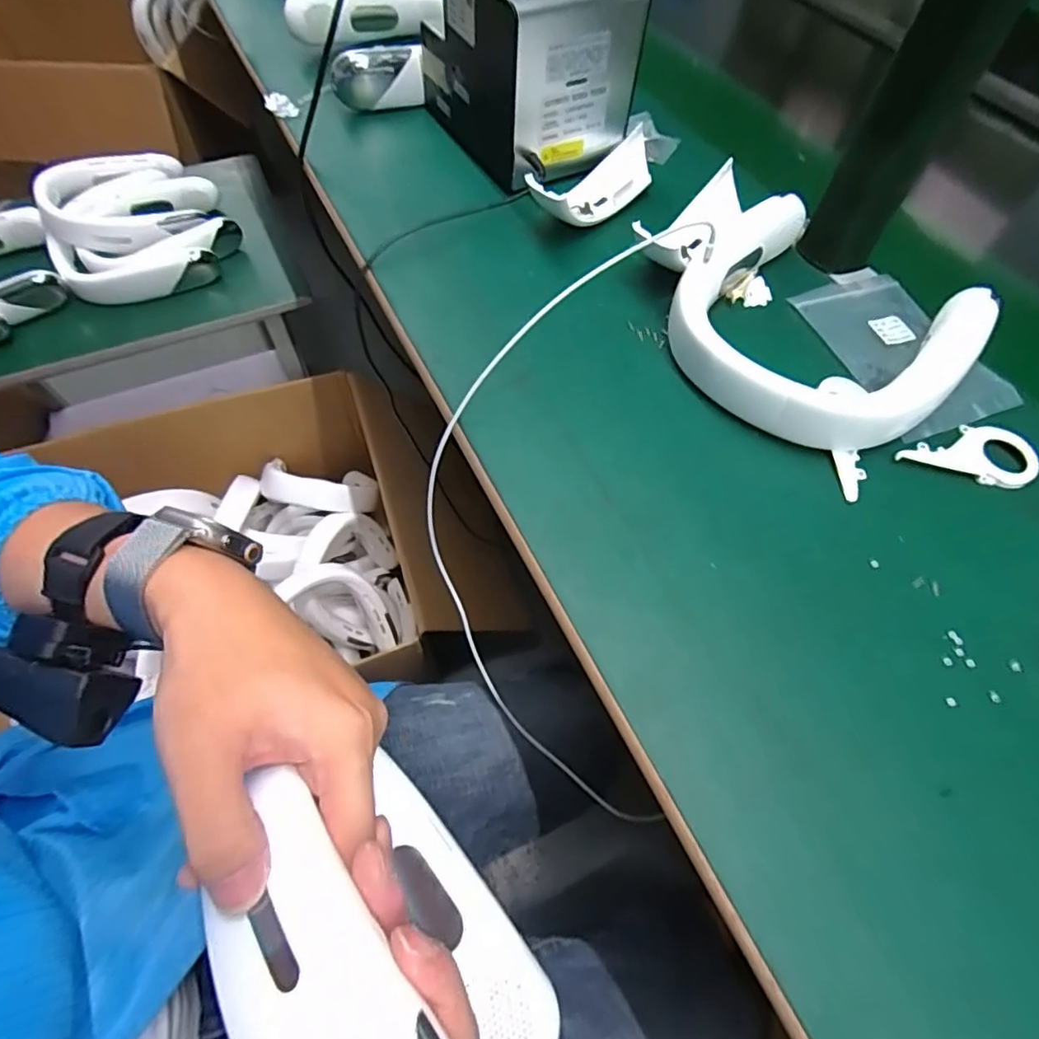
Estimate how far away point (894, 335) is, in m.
0.43
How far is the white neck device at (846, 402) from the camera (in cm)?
41.6
